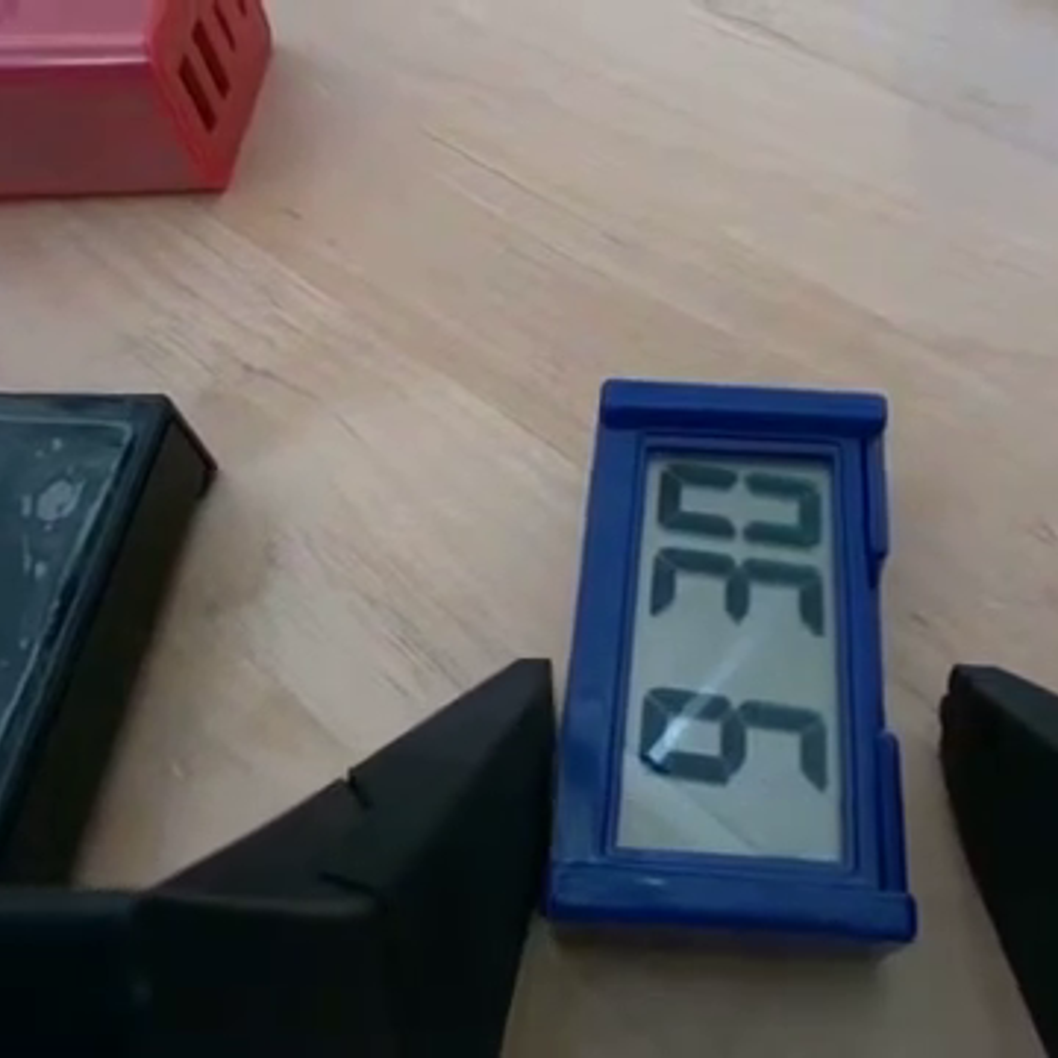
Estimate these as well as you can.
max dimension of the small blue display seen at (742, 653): 5 centimetres
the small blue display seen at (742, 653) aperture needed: 3 centimetres
